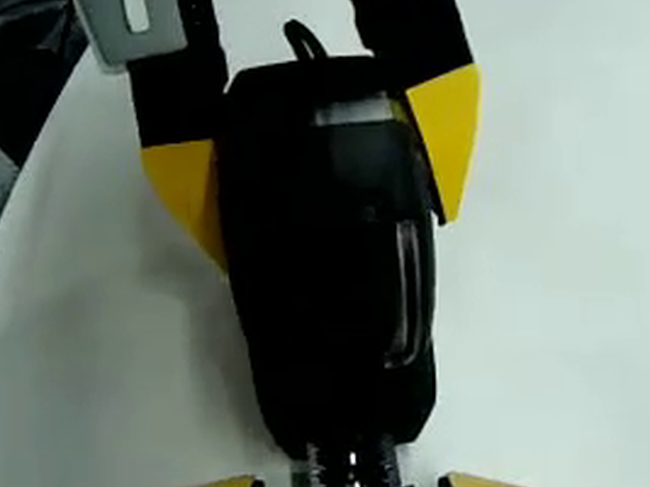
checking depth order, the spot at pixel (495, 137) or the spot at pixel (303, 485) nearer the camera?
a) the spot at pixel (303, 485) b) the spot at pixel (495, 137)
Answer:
a
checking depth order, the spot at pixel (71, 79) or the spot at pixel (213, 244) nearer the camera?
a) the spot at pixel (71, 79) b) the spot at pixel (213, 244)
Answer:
b
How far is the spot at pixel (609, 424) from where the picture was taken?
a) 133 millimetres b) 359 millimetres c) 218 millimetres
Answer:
a
